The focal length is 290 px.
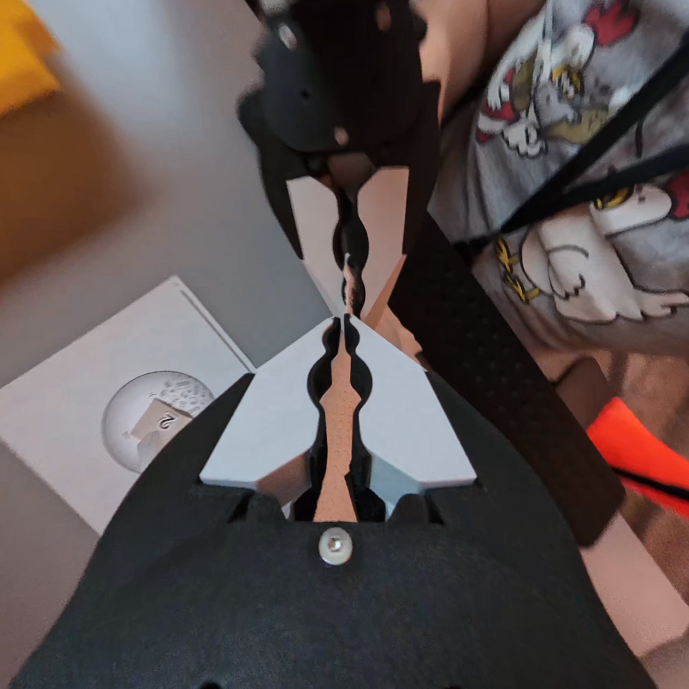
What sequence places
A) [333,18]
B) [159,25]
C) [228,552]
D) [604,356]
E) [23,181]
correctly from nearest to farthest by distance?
[228,552]
[333,18]
[23,181]
[159,25]
[604,356]

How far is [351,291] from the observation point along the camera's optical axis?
0.577 ft

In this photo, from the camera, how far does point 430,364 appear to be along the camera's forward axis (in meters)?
0.31

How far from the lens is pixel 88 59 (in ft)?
0.78

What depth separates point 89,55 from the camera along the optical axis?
0.783 ft

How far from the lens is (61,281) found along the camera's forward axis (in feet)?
0.76

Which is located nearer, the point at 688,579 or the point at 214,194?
the point at 214,194

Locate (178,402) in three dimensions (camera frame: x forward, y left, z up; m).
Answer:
(0.251, 0.144, -0.051)

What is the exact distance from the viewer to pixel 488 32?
0.911ft

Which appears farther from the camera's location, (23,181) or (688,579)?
(688,579)

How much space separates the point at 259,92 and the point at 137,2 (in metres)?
0.12

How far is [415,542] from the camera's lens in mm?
51

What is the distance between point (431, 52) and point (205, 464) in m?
0.25

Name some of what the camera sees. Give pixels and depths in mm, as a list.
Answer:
- paper bag (337,429): 262 mm

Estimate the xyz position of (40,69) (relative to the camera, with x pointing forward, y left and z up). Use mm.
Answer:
(213, 224, 203)

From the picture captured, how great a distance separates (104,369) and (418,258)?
11.73 inches

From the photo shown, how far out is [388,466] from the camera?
0.220 feet

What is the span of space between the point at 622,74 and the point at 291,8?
24.5 cm
